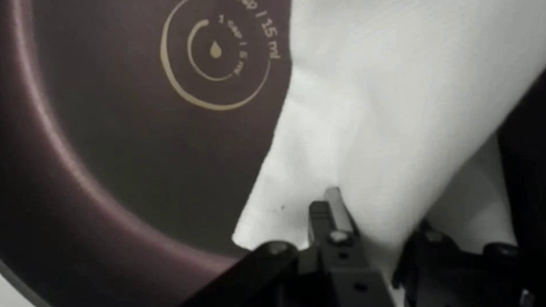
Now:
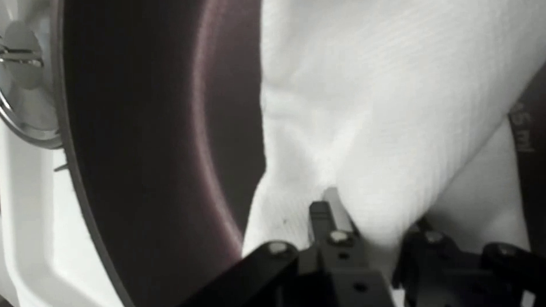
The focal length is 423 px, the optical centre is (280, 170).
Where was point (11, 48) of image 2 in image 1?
out of view
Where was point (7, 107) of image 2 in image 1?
out of view
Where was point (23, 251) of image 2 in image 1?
out of view
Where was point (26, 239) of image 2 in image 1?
out of view
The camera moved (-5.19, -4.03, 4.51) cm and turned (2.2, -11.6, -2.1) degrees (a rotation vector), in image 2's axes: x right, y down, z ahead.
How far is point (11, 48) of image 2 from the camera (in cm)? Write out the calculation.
In image 1: out of view, so can't triangulate
Depth by eye: about 23.3 cm
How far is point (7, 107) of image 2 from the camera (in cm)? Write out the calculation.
In image 1: out of view, so can't triangulate
Depth by eye: about 25.1 cm
